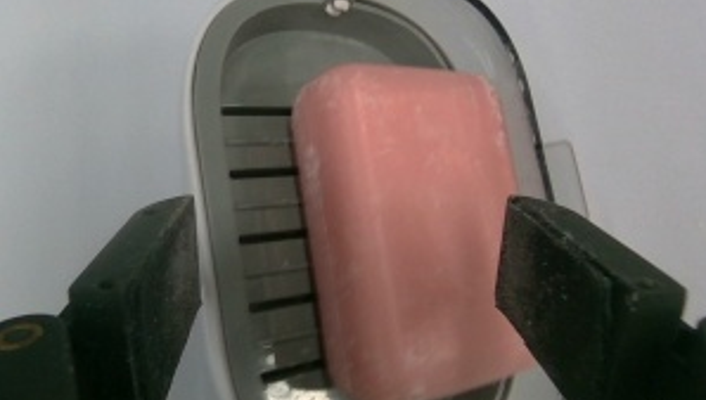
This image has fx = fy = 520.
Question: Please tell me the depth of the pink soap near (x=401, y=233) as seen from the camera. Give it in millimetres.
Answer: roughly 127 mm

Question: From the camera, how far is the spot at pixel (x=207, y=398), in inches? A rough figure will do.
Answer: roughly 6 in

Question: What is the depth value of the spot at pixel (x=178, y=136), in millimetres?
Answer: roughly 177 mm

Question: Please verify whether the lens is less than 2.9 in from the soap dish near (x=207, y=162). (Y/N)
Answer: N

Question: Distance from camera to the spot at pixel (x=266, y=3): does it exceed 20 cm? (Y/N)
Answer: N

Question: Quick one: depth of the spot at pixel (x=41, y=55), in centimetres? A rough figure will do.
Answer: roughly 18 cm

